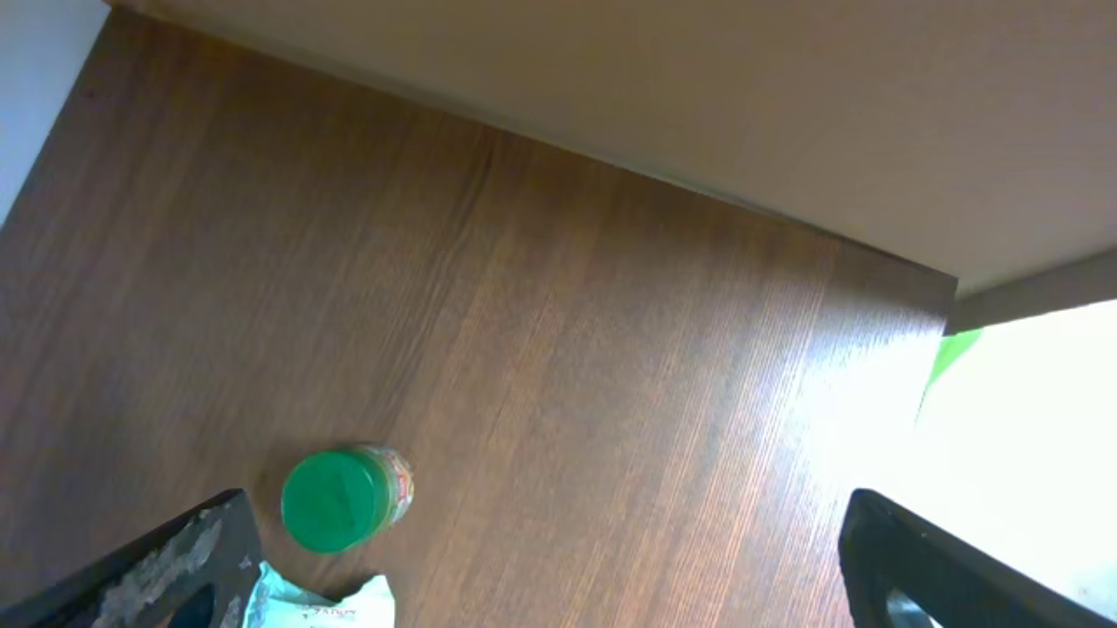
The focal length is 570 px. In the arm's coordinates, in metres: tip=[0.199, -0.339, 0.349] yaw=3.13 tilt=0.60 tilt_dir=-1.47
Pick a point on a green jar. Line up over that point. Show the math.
Green jar: at (351, 485)
Spot straight below the gripper: (589, 434)
Gap right in the image ≈ -0.155 m
Gap up in the image ≈ -0.032 m
Image right, in the arm's axes = (cos(yaw), sin(yaw)) = (cos(3.13), sin(3.13)) = (-1.000, 0.012)
Image up, in the arm's axes = (-sin(yaw), cos(yaw)) = (-0.012, -1.000)
Move = gap right * image right + gap up * image up = -0.155 * (-1.000, 0.012) + (-0.032) * (-0.012, -1.000) = (0.155, 0.030) m
Target = tip + move = (0.199, -0.339) + (0.155, 0.030) = (0.354, -0.309) m
Distance to move = sqrt(0.155^2 + 0.030^2) = 0.158 m
Lined up already (within 0.02 m)? 0.158 >= 0.02, so no
